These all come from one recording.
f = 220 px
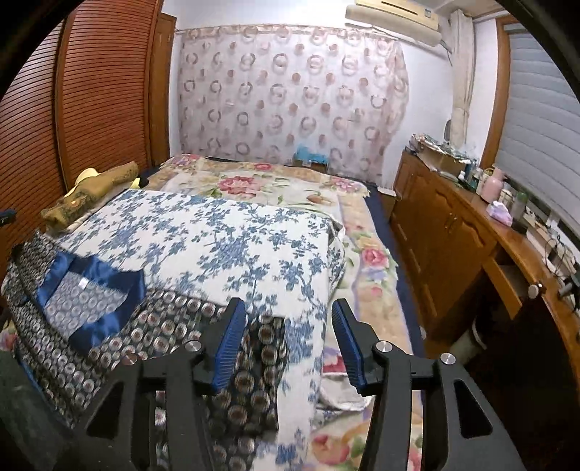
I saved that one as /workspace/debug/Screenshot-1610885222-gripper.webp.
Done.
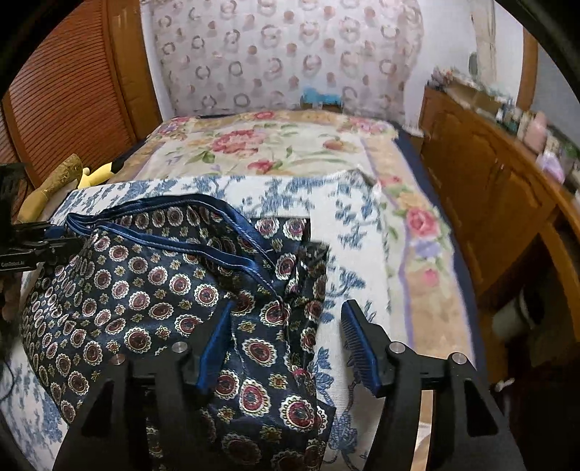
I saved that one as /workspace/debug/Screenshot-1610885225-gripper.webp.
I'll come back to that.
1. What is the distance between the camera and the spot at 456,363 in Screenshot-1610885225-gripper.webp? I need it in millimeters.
around 55 mm
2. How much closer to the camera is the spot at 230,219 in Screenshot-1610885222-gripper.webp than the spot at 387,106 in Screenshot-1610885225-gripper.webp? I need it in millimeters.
1055 mm
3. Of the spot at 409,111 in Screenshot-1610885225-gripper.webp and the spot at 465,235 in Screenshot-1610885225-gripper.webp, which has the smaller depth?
the spot at 465,235 in Screenshot-1610885225-gripper.webp
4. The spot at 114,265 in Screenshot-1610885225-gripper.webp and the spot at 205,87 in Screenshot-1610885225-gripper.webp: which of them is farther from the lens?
the spot at 205,87 in Screenshot-1610885225-gripper.webp
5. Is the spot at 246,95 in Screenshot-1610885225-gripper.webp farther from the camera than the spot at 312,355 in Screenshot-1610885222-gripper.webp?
yes
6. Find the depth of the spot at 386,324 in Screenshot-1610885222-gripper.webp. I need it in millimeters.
around 604 mm
